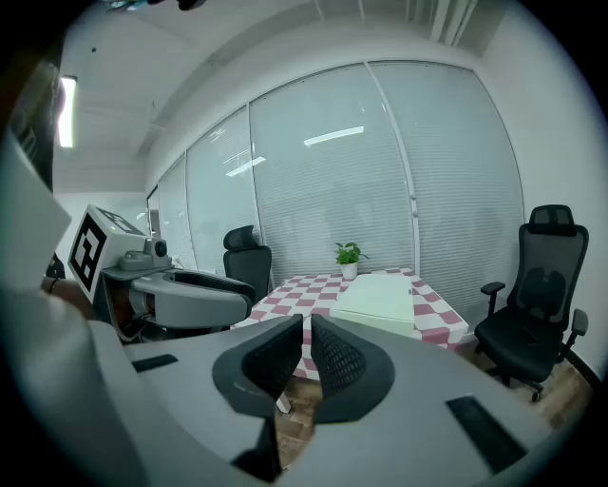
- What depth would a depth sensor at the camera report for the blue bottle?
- no blue bottle visible
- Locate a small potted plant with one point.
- [348, 257]
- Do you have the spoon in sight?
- no
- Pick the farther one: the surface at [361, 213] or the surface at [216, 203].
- the surface at [216, 203]
